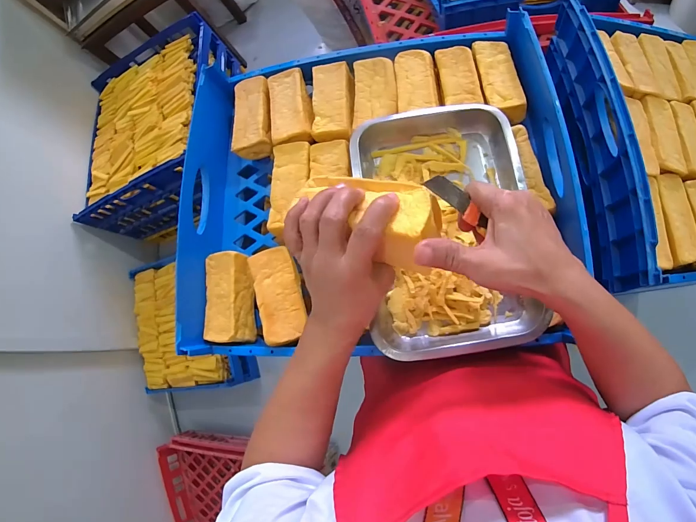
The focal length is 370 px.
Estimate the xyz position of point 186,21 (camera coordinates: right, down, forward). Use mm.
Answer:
(-713, -1011, 1193)

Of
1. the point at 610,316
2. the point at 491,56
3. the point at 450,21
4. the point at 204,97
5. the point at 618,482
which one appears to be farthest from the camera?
the point at 450,21

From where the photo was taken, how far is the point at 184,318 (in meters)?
0.479

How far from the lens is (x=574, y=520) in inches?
5.95

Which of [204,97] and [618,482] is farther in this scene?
[204,97]

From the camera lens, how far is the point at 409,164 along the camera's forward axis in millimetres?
463

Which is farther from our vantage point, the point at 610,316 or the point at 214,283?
the point at 214,283

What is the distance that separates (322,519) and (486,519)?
0.129 metres

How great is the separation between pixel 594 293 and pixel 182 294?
0.496 metres

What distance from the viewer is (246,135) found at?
1.798 ft

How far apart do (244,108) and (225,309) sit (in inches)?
13.00

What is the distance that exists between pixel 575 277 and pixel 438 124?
1.063 ft

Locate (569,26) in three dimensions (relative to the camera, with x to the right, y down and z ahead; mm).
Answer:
(363, -396, 429)

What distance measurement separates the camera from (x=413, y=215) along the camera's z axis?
28.8 cm

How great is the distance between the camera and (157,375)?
1321mm

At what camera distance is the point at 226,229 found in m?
0.605

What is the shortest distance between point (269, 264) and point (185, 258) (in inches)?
4.95

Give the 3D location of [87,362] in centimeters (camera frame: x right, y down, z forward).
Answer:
(-111.9, 42.8, 121.1)

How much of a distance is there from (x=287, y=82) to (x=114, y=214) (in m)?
1.096

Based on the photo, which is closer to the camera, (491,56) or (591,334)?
(591,334)

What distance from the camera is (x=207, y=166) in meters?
0.552

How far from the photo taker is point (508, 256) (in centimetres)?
25.9

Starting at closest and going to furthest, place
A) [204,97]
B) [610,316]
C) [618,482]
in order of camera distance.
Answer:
[618,482] → [610,316] → [204,97]
